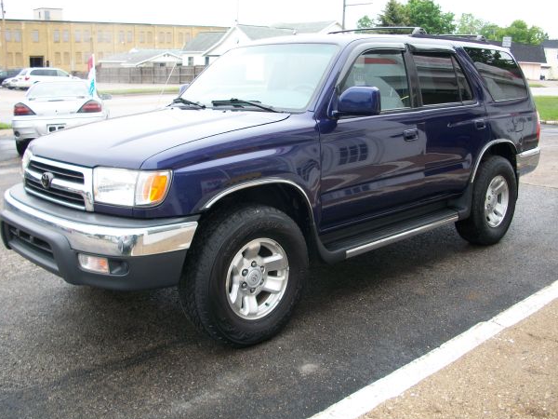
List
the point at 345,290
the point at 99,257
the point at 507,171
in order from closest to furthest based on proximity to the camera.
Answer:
the point at 99,257
the point at 345,290
the point at 507,171

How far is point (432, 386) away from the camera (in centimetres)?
323

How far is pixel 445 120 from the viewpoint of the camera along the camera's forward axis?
5.03 m

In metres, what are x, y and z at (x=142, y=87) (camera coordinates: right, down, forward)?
(-11.33, -10.17, 50.42)

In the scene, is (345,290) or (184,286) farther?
(345,290)

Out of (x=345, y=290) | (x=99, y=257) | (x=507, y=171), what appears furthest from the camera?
(x=507, y=171)

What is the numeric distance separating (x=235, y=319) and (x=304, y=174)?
1014 mm

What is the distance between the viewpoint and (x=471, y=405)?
3067 mm

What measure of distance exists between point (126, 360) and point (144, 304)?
0.87 metres

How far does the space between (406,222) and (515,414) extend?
2.12 metres

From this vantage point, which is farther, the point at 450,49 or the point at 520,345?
the point at 450,49

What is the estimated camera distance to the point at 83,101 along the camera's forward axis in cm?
1185

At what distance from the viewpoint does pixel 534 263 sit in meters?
5.38

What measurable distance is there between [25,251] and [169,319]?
1048mm

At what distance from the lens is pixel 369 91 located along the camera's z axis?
398cm

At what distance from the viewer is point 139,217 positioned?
332cm

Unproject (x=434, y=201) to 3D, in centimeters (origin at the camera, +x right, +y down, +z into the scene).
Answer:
(132, -7, 517)

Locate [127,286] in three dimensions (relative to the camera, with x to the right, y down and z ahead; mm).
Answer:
(-821, 417, 3300)

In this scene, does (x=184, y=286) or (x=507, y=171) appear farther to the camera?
(x=507, y=171)

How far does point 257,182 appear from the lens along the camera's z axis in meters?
3.65

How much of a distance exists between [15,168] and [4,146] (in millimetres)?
3357

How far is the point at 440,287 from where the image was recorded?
15.8 ft

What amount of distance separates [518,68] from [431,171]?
204cm
